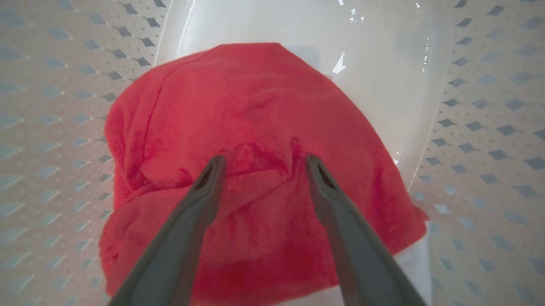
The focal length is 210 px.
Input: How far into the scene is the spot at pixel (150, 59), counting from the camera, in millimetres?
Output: about 148 mm
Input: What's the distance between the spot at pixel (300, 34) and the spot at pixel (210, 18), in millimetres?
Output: about 67 mm
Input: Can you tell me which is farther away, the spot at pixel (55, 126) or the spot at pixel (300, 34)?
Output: the spot at pixel (300, 34)
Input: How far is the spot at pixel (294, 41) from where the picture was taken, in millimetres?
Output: about 150 mm
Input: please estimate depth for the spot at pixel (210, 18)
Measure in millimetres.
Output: about 151 mm
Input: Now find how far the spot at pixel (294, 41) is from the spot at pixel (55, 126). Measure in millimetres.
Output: about 153 mm
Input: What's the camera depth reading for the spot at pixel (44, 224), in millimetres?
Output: about 106 mm
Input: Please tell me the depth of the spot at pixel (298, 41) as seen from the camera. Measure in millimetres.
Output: about 150 mm
